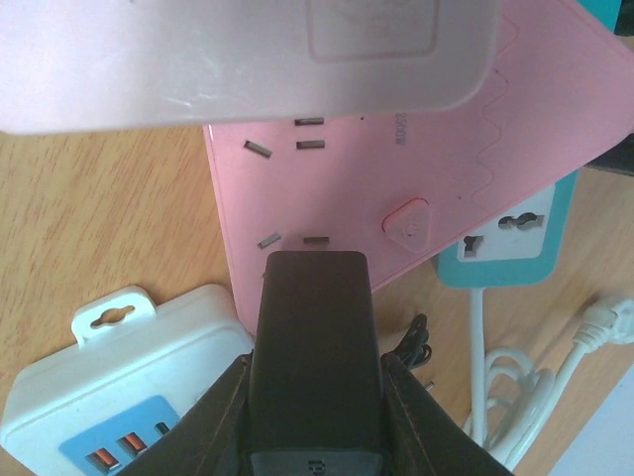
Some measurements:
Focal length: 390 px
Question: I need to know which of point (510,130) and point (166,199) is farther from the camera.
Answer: point (166,199)

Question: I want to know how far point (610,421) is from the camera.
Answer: around 38.2 cm

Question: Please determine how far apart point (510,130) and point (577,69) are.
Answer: around 1.9 cm

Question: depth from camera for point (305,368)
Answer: around 7.2 cm

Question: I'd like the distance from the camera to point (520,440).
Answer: around 24.6 cm

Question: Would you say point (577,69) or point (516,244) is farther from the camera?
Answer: point (516,244)

